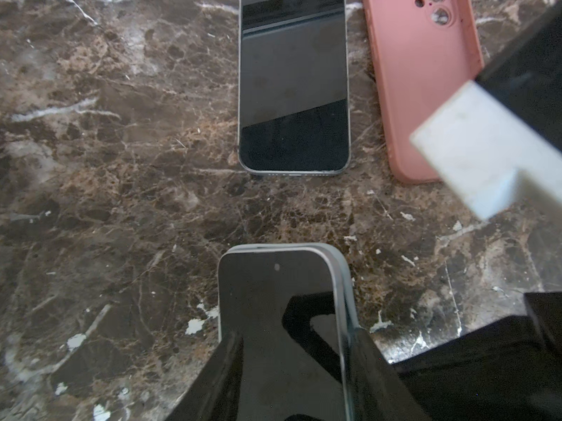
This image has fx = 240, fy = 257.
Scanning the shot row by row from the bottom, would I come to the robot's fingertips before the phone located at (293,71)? yes
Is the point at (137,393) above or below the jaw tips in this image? below
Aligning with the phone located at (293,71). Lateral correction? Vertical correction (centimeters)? 0.2 right / 9.5 up
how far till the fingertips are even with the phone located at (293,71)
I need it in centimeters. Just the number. 11.5
